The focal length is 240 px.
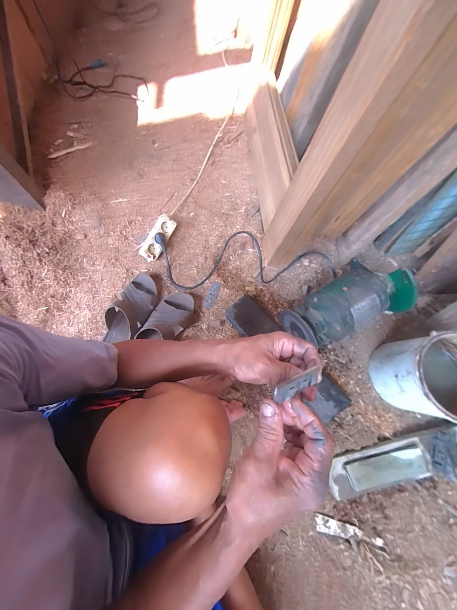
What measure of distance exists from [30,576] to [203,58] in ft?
5.44

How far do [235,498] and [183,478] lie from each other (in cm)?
5.3

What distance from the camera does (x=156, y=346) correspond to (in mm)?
406

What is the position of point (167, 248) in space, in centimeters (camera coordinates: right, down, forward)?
(-22.4, -20.6, 82.8)

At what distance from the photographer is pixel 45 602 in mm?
197

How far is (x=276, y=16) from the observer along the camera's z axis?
69.2cm

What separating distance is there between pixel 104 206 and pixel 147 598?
98.1 centimetres

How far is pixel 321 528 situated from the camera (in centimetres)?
57.6

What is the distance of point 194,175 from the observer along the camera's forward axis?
2.992 feet

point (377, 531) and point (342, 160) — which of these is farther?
point (377, 531)

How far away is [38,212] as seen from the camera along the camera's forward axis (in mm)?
774

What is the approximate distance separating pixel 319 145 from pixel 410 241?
0.50 meters

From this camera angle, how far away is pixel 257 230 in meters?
0.81

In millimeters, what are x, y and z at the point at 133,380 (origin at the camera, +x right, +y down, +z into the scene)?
(-168, 128, 411)

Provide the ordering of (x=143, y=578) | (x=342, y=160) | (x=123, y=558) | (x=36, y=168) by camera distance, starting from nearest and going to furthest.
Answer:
(x=143, y=578), (x=123, y=558), (x=342, y=160), (x=36, y=168)

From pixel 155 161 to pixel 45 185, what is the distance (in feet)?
1.42

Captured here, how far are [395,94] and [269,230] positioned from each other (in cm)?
41.0

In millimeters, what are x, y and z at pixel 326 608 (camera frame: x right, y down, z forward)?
(196, 619, 540)

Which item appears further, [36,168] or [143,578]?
[36,168]

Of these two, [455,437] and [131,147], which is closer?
[455,437]

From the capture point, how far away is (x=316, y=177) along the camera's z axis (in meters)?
0.48

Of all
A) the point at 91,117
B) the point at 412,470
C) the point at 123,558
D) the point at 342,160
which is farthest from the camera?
the point at 91,117

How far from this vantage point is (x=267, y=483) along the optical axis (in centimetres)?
23.5
